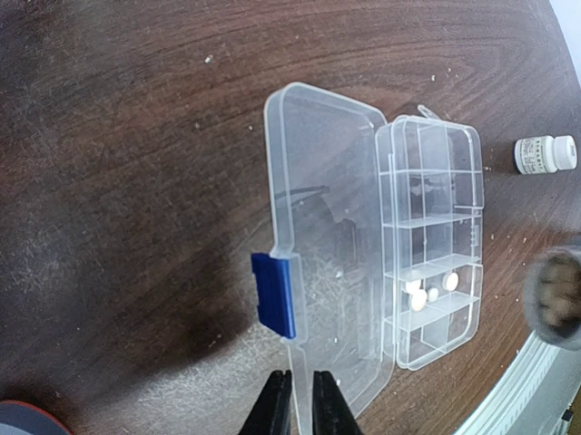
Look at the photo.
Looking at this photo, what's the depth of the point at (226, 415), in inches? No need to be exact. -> Around 5 in.
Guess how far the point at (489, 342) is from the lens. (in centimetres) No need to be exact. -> 21 cm or so.
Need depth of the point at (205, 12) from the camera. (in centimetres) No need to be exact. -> The camera is 10 cm from the point at (205, 12).
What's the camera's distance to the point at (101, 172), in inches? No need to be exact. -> About 4 in from the camera.
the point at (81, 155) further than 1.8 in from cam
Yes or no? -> yes
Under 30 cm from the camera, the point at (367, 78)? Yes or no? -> yes
